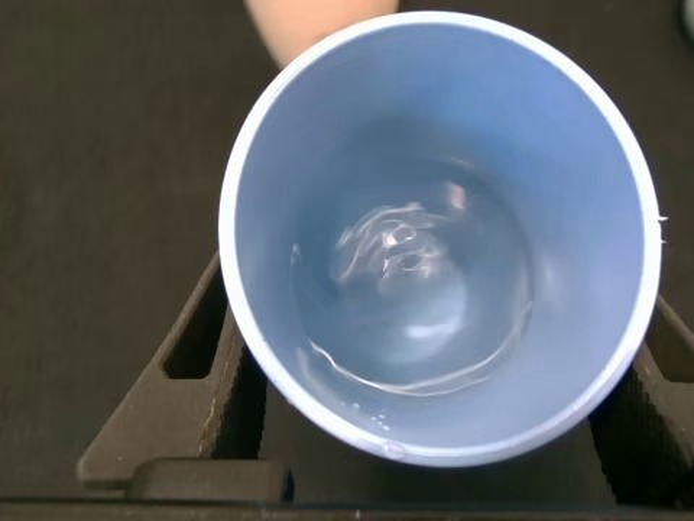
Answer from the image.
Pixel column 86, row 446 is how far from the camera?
About 19.8 centimetres from the camera.

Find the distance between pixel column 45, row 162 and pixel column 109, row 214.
I'd say 5.2 centimetres.

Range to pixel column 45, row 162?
It's roughly 25.2 centimetres from the lens.

